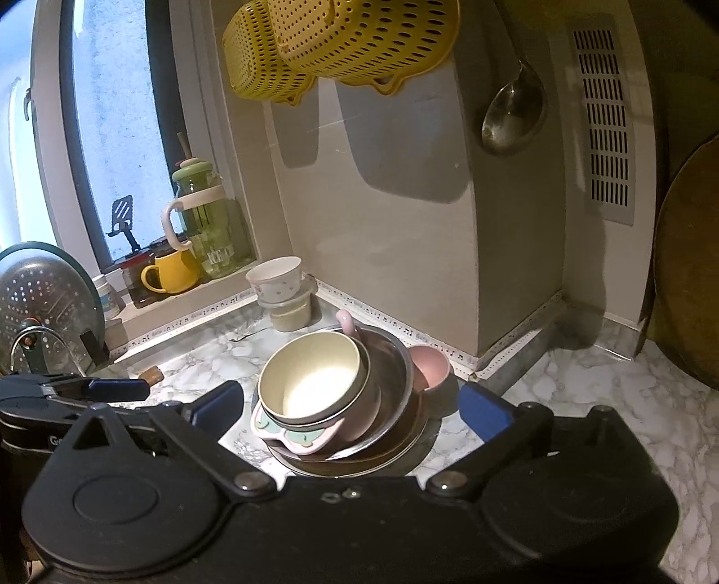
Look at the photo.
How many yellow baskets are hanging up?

There are two yellow baskets hanging up.

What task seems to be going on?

The gripper seems to be handling or sorting a pile of dishes on a kitchen counter.

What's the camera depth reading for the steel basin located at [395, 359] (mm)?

366

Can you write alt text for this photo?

A gripper faces a stack of bowls on a marble-patterned kitchen counter near a window.

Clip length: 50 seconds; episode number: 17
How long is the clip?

50 seconds

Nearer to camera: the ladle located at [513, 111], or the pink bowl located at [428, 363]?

ladle

